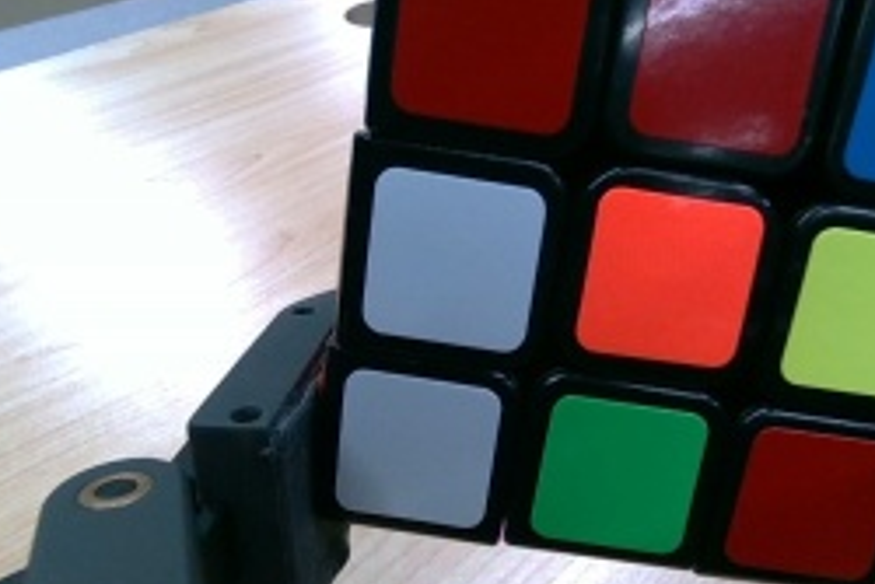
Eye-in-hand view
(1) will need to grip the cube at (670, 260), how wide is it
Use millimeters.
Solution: 17 millimeters
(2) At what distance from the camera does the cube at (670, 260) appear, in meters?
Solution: 0.08 meters
